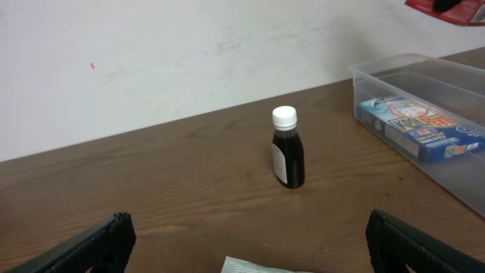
<question>Report the vector from the camera to the bottle as three numbers in centimetres, with axes x right, y down, z forward.</question>
<answer>5.8, 3.0, 31.9</answer>
